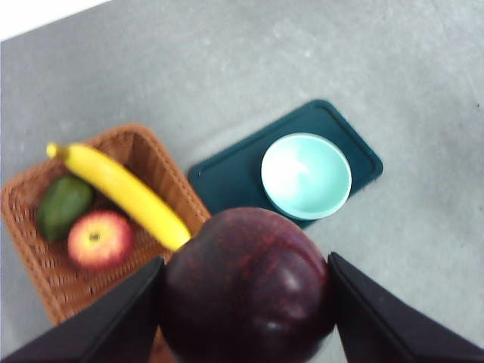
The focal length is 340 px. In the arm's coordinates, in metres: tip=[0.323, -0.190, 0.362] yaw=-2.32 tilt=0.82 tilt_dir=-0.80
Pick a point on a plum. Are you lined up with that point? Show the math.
Plum: pixel (247, 286)
Going straight down, the gripper lands at: (250, 264)
Gap right in the image ≈ -0.003 m
Gap up in the image ≈ -0.012 m
Image right, in the arm's axes = (cos(yaw), sin(yaw)) = (cos(-2.32), sin(-2.32)) = (-0.681, -0.732)
Image up, in the arm's axes = (-sin(yaw), cos(yaw)) = (0.732, -0.681)
Move = gap right × image right + gap up × image up = -0.003 × (-0.681, -0.732) + (-0.012) × (0.732, -0.681) = (-0.007, 0.010) m
Target = tip + move = (0.323, -0.190) + (-0.007, 0.010) = (0.316, -0.180) m
Distance to move = √((-0.007)² + 0.010²) = 0.012 m
Lined up (within 0.02 m)? 0.012 < 0.02, so yes
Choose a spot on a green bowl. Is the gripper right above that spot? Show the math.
Green bowl: pixel (306, 176)
Going straight down, the gripper lands at: (250, 264)
Gap right in the image ≈ 0.104 m
Gap up in the image ≈ 0.205 m
Image right, in the arm's axes = (cos(yaw), sin(yaw)) = (cos(-2.32), sin(-2.32)) = (-0.681, -0.732)
Image up, in the arm's axes = (-sin(yaw), cos(yaw)) = (0.732, -0.681)
Move = gap right × image right + gap up × image up = 0.104 × (-0.681, -0.732) + 0.205 × (0.732, -0.681) = (0.079, -0.216) m
Target = tip + move = (0.323, -0.190) + (0.079, -0.216) = (0.402, -0.406) m
Distance to move = √(0.079² + (-0.216)²) = 0.230 m
Lined up (within 0.02 m)? 0.230 ≥ 0.02, so no
